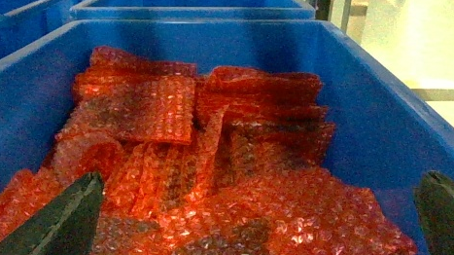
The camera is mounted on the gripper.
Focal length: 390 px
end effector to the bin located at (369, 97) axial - 0.209 m
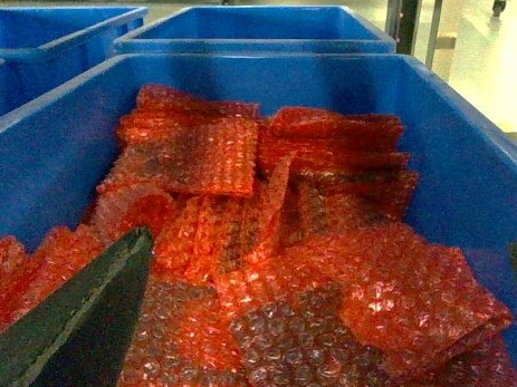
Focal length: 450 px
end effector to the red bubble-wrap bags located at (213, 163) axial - 0.257 m
